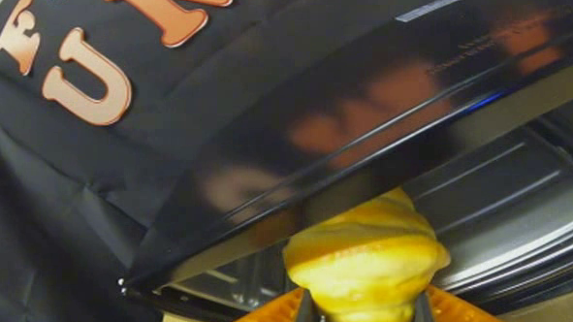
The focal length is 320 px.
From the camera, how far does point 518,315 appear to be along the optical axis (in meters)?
0.160

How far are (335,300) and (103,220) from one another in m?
1.074

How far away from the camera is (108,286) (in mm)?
831

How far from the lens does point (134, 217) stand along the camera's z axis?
1.039 metres

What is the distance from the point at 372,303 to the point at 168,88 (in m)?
0.727

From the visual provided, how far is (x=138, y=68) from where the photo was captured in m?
0.665

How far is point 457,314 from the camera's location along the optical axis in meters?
0.087

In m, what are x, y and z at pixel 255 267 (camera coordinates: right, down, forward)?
(-0.031, 0.106, 0.267)

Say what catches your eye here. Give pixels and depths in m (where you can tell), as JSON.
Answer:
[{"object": "golden croissant", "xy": [366, 270], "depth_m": 0.107}, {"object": "metal tray", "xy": [522, 202]}, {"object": "black toaster oven", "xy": [415, 99]}]

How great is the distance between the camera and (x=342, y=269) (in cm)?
11.0

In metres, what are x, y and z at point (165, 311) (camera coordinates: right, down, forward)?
(-0.098, 0.123, 0.199)

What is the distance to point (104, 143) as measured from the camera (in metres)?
0.824

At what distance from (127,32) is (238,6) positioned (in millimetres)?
274

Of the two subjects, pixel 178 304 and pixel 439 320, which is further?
pixel 178 304

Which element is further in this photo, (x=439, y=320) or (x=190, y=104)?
(x=190, y=104)

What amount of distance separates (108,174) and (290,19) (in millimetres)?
754

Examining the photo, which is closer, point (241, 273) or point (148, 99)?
point (241, 273)

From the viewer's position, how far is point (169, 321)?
0.610 meters
